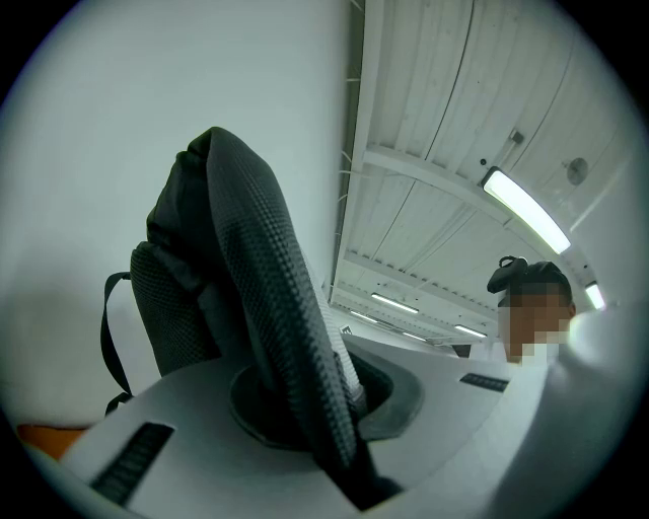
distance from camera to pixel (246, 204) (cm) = 6.1
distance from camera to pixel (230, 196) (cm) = 6.3
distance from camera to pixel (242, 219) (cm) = 6.0
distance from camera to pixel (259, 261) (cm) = 5.8
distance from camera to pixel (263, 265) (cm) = 5.7
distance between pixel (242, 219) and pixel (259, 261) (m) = 0.020
